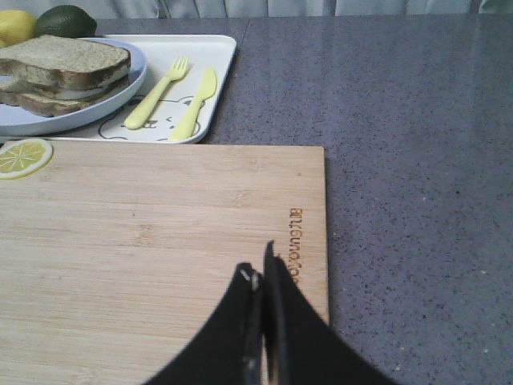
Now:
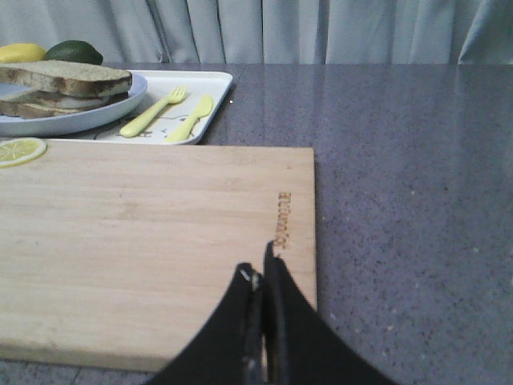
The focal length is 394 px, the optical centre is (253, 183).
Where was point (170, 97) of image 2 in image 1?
[172, 72]
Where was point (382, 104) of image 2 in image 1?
[396, 75]
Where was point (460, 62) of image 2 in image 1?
[481, 11]
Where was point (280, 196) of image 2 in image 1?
[292, 214]
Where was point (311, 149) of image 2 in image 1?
[321, 148]
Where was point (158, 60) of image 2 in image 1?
[154, 15]
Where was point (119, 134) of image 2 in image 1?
[124, 125]
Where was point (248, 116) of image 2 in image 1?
[255, 96]
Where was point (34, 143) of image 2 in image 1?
[39, 147]
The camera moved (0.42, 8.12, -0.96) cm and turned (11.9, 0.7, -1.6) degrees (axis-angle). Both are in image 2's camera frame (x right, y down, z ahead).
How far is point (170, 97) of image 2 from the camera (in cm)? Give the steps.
Match in image 1: (172, 72)
Lens distortion: small
Corrected for the turn = (172, 72) rotated by (-11.9, -0.7, 1.6) degrees = (172, 154)
Parallax in y = 154 - 97 = 57 px
Pixels from centre = 154 - 183 = -29 px
Depth = (focal length * move down - pixels from centre * move ahead) / parallax = (394 * 8.12 - (-29) * (-0.96)) / 57 = (3199.28 - 27.84) / 57 = 3171.44 / 57 = 55.6 cm
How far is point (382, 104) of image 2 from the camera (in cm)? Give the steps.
Match in image 1: (396, 75)
Lens distortion: small
Corrected for the turn = (396, 75) rotated by (-11.9, -0.7, 1.6) degrees = (388, 163)
Parallax in y = 163 - 104 = 59 px
Pixels from centre = 163 - 183 = -20 px
Depth = (focal length * move down - pixels from centre * move ahead) / parallax = (394 * 8.12 - (-20) * (-0.96)) / 59 = (3199.28 - 19.2) / 59 = 3180.08 / 59 = 53.9 cm
